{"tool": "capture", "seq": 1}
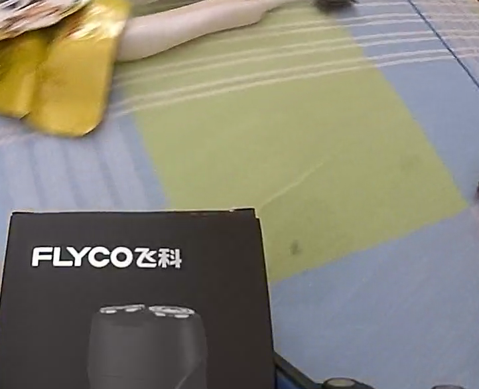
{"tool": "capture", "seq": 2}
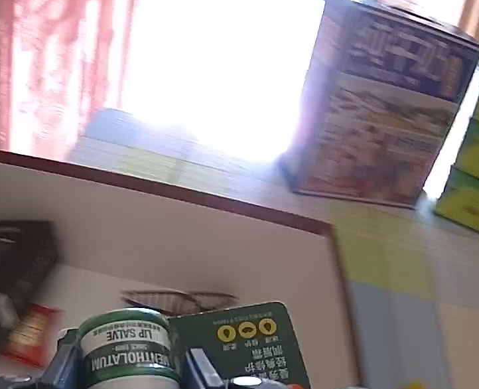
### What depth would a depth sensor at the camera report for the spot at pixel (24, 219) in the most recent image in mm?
Roughly 428 mm

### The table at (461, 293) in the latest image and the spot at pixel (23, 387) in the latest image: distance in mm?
Roughly 636 mm

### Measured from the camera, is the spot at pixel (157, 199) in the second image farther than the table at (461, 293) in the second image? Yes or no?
No

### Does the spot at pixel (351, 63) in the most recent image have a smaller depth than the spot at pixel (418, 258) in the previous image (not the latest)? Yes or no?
No

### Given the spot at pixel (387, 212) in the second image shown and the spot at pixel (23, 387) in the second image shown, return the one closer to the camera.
The spot at pixel (23, 387) in the second image shown

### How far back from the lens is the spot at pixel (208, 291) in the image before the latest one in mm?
Roughly 132 mm

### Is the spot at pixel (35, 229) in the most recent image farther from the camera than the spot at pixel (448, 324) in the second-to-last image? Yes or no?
Yes

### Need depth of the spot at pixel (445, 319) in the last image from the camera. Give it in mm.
Roughly 561 mm

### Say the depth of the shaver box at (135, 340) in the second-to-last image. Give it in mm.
Roughly 116 mm

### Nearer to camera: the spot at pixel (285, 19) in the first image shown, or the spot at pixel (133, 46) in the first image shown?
The spot at pixel (133, 46) in the first image shown

